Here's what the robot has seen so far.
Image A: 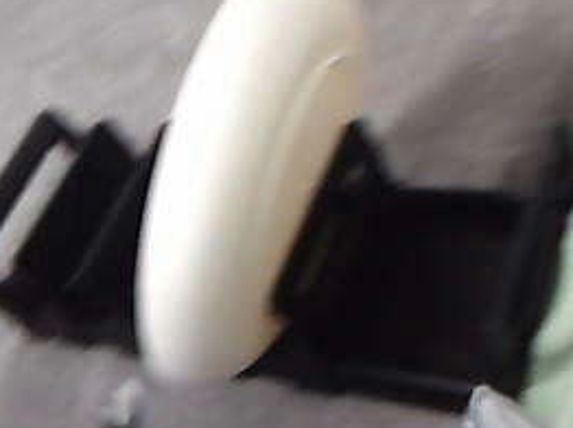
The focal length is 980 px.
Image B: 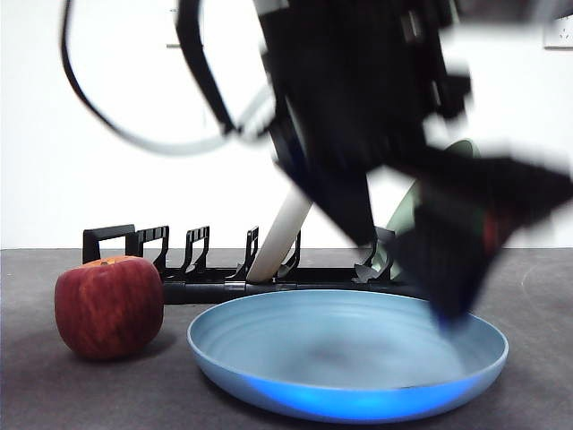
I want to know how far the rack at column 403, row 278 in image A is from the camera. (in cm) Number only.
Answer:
47.9
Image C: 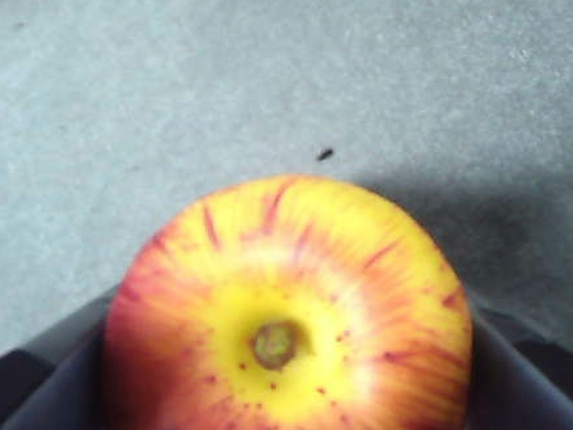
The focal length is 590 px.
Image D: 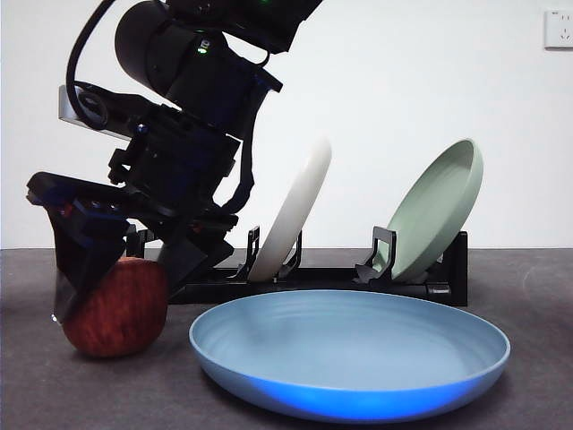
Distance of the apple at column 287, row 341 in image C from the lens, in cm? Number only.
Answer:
9.0
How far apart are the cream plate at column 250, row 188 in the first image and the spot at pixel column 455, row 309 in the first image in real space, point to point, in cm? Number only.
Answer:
14.7
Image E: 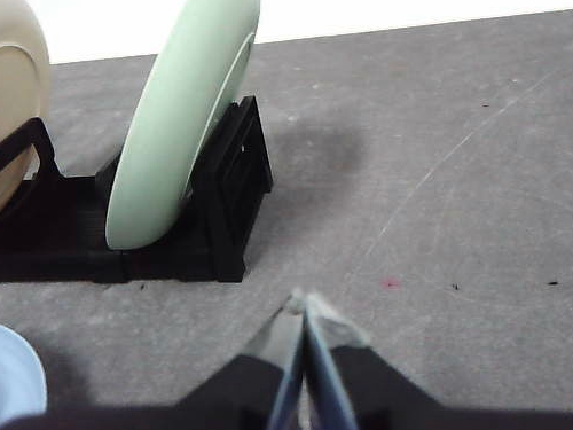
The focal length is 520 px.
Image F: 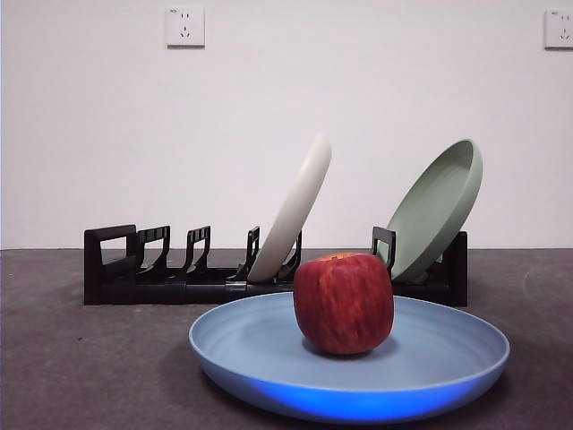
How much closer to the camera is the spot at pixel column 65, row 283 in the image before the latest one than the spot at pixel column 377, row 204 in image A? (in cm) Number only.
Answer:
13.4
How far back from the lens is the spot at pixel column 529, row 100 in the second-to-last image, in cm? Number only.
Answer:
46.9
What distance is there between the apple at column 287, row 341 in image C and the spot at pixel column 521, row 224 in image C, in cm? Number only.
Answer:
8.5
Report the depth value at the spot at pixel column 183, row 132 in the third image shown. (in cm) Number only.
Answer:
16.3
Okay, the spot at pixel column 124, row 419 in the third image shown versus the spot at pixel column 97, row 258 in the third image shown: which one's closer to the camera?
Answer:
spot at pixel column 124, row 419 in the third image shown
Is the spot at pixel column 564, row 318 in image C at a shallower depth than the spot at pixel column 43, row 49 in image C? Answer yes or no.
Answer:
yes
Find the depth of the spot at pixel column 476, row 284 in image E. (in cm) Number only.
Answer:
29.3
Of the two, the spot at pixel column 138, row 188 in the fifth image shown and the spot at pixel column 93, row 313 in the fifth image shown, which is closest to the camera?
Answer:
spot at pixel column 138, row 188 in the fifth image shown
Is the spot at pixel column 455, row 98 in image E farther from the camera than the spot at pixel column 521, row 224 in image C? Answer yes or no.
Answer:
yes
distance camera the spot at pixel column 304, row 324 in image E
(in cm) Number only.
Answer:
11.2
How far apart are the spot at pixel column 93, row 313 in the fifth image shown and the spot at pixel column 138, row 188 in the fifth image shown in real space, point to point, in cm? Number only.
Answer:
11.5
